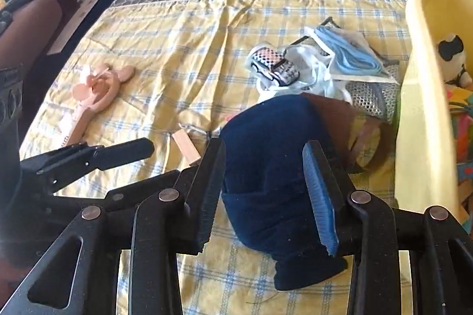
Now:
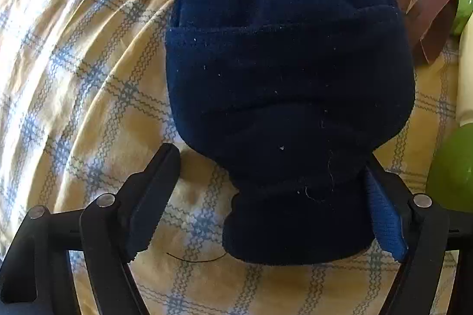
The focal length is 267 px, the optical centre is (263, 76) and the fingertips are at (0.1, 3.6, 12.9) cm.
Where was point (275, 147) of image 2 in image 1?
[286, 240]
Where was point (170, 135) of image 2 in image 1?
[235, 244]
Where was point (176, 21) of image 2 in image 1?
[225, 190]
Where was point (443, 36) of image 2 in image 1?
[386, 146]
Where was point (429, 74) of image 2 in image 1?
[378, 176]
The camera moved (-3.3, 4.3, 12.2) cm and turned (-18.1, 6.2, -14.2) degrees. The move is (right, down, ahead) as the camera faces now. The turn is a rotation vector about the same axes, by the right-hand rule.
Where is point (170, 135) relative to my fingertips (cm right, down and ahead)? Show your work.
Match in image 1: (235, 244)
Lens distortion: too large to triangulate
Depth by eye: about 11.8 cm
Right of the camera: about -4.4 cm
Down from the camera: about 2.8 cm
Offset = (right, down, depth) - fingertips = (-4.4, 2.8, 11.8) - (0.1, 3.6, 12.9) = (-4.5, -0.8, -1.1) cm
If I closed now, would that point be between the fingertips? maybe
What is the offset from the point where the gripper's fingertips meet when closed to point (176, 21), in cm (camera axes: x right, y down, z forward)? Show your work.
Match in image 1: (225, 190)
Lens distortion: too large to triangulate
Depth by eye: about 12.4 cm
Right of the camera: about -4.3 cm
Down from the camera: about -2.7 cm
Offset = (right, down, depth) - fingertips = (-4.3, -2.7, 12.4) - (0.1, 3.6, 12.9) = (-4.4, -6.3, -0.5) cm
If I closed now, would that point be between the fingertips? no
